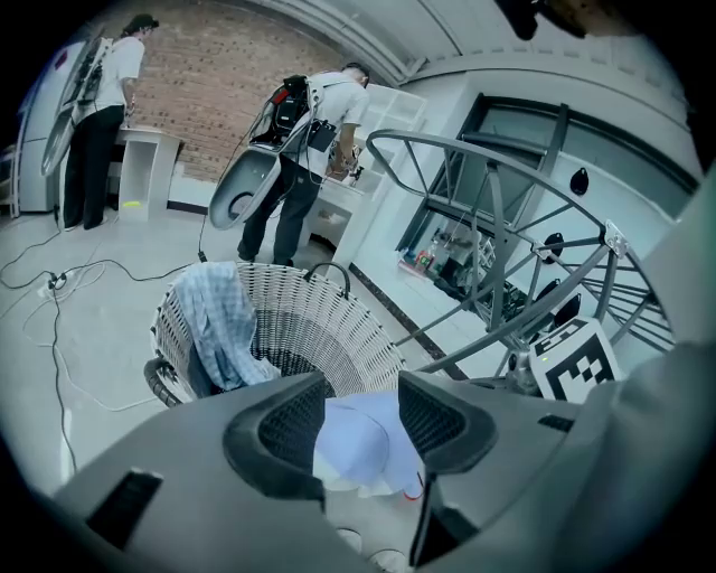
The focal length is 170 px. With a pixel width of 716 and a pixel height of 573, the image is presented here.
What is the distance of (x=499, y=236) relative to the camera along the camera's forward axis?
0.289 metres

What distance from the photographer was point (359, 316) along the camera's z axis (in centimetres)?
40.4

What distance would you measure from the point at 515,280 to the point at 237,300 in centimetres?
158.3

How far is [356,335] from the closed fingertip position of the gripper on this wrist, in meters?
0.311

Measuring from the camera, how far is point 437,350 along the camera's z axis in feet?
3.891

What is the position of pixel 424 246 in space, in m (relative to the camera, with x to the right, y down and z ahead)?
(0.681, -0.463, 1.790)

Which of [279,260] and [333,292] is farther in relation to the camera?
[279,260]

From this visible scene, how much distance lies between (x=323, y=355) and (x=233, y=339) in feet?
0.823

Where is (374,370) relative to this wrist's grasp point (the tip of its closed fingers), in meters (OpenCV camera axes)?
(0.018, 0.139, 0.262)

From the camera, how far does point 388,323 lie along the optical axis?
130.0 centimetres

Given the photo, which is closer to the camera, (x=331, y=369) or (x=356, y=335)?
(x=356, y=335)

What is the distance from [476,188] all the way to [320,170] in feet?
4.992

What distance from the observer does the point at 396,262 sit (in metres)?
1.467

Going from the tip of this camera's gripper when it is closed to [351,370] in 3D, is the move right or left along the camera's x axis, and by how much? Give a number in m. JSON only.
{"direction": "left", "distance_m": 0.037}

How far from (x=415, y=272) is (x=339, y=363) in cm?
101.4

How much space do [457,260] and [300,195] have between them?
1.474 metres

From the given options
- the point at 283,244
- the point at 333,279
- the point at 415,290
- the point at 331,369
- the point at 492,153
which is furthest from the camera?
the point at 333,279

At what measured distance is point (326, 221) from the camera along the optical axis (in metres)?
2.170

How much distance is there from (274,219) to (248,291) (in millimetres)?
1236

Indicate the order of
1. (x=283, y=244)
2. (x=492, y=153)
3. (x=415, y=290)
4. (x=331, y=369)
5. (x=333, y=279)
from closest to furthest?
(x=492, y=153) → (x=331, y=369) → (x=283, y=244) → (x=415, y=290) → (x=333, y=279)

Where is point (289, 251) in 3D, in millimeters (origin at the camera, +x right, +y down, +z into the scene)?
(-463, -234, 1002)

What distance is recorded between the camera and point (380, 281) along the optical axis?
1.551 m

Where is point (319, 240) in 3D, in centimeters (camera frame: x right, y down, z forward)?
(-60.2, -67.0, 225.6)

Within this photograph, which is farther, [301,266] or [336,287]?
[301,266]

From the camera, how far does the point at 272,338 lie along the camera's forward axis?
46.5 centimetres

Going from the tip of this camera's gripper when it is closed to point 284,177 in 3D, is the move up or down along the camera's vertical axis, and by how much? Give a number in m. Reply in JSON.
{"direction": "up", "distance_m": 0.657}

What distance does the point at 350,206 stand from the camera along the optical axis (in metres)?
1.124
